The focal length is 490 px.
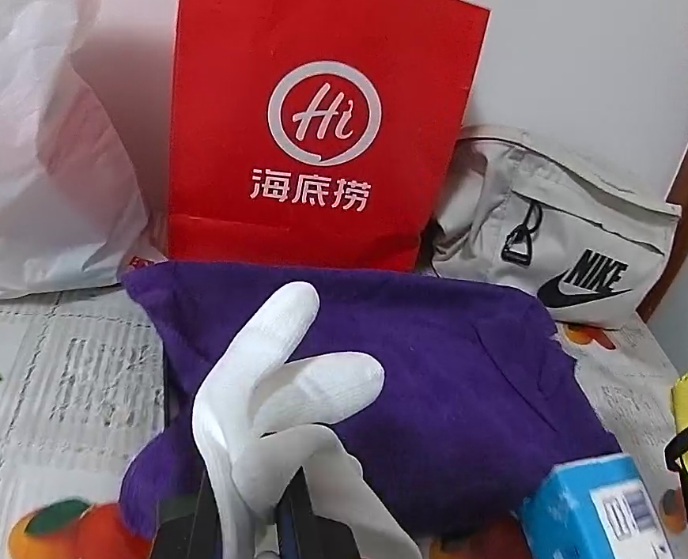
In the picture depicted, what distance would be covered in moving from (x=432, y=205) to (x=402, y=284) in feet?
0.246

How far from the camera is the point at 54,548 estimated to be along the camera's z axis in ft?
0.635

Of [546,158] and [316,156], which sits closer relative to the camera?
[316,156]

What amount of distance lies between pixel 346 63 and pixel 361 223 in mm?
139

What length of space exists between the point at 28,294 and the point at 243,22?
0.271 metres

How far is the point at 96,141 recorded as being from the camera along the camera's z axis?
0.996 feet

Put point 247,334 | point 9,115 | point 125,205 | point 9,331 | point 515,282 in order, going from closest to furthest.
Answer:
point 247,334 < point 9,115 < point 9,331 < point 125,205 < point 515,282

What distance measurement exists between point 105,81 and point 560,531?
1.649 feet

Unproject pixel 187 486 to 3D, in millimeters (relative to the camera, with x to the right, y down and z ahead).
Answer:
(-76, 103, 216)

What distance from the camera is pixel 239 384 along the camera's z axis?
4.46 inches

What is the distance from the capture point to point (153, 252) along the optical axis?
0.406 meters

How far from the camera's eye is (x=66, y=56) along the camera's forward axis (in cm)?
23.7

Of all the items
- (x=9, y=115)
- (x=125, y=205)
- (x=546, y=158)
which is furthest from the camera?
(x=546, y=158)

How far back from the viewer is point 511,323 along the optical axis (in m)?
0.438

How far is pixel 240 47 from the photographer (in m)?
0.314

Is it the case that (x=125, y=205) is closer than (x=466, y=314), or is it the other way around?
(x=125, y=205)

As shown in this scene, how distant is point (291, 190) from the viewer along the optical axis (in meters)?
0.388

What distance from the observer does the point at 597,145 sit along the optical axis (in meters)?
0.580

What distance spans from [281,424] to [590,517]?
23.7 centimetres

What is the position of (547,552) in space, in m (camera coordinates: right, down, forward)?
(0.141, 0.166, 0.260)

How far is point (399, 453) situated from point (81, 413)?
0.213m

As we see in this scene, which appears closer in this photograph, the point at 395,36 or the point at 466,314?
the point at 395,36

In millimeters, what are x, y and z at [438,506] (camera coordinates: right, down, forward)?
(58, 126, 253)
